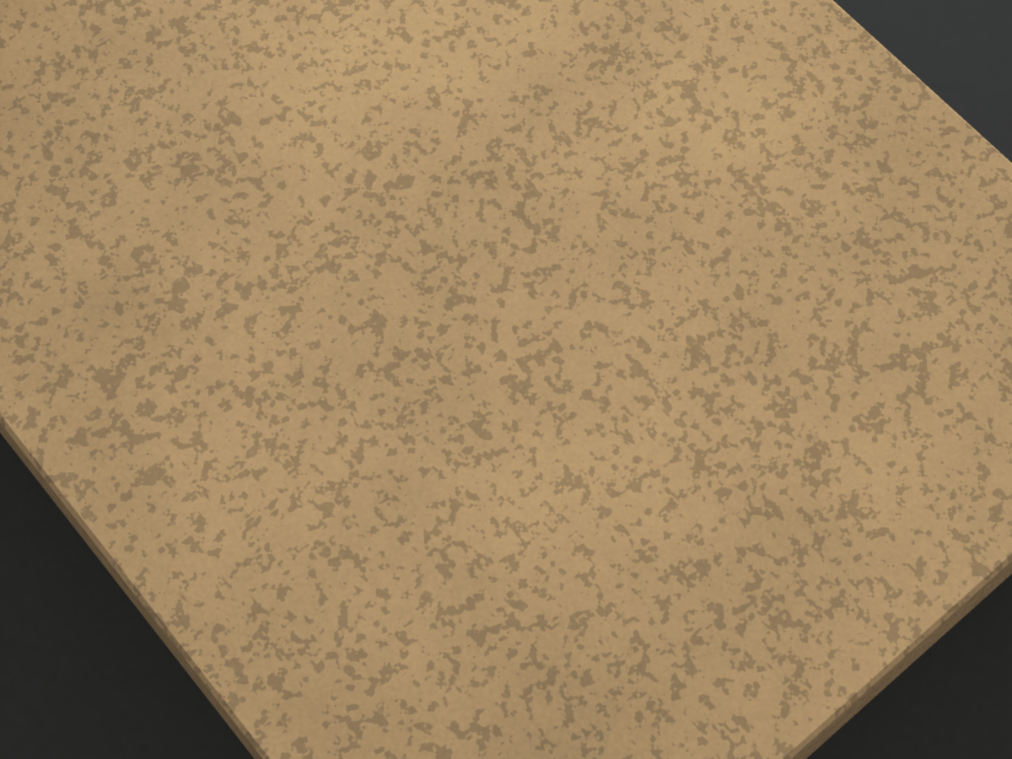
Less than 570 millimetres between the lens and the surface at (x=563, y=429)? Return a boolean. True
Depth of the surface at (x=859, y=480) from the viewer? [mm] 278
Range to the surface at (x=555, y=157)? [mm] 302
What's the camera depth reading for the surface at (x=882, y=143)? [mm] 304
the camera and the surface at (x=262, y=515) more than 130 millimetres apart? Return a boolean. True
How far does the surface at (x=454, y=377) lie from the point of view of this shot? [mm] 285
